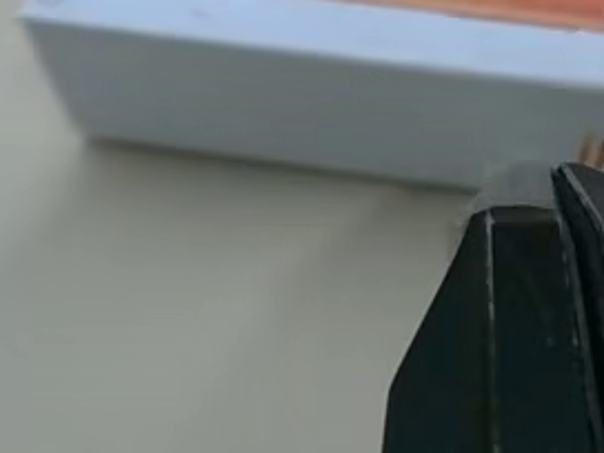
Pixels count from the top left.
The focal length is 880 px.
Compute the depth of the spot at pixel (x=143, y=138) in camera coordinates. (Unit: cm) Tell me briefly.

Measured from the camera, the spot at pixel (x=143, y=138) is 12.7 cm away.

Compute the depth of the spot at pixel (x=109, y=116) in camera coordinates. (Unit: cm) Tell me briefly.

Measured from the camera, the spot at pixel (x=109, y=116) is 12.5 cm away.

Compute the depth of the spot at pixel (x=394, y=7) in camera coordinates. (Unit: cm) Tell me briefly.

Measured from the camera, the spot at pixel (x=394, y=7) is 10.7 cm away.

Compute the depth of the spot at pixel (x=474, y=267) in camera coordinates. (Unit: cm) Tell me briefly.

Measured from the camera, the spot at pixel (x=474, y=267) is 7.1 cm away.

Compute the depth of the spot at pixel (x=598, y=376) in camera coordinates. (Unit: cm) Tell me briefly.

Measured from the camera, the spot at pixel (x=598, y=376) is 6.1 cm away.

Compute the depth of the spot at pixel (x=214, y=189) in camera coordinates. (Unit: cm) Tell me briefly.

Measured from the camera, the spot at pixel (x=214, y=189) is 12.3 cm away.

